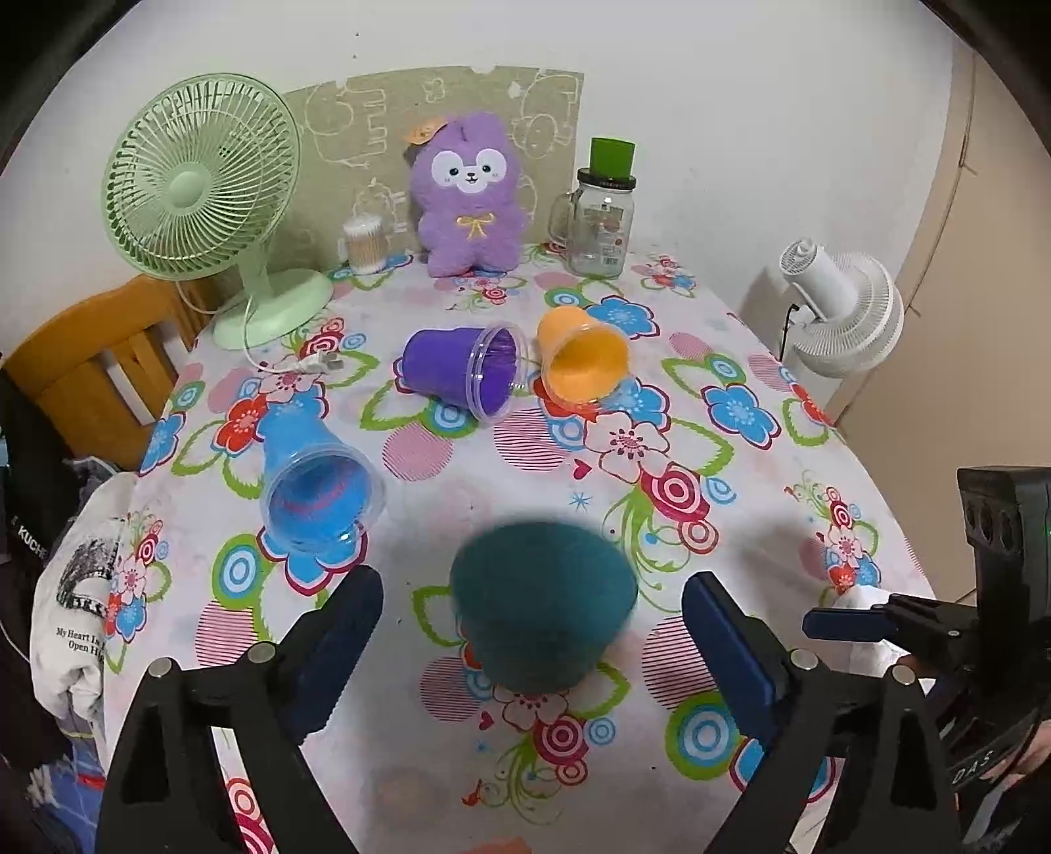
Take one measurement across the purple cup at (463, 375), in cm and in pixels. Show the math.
Physical span ~ 10.2 cm
Opposite edges: (403, 380), (527, 371)
Span in pixels = sqrt((527 - 403)**2 + (380 - 371)**2) = 124 px
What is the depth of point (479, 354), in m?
0.259
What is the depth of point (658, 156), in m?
0.479
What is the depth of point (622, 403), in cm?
33.5
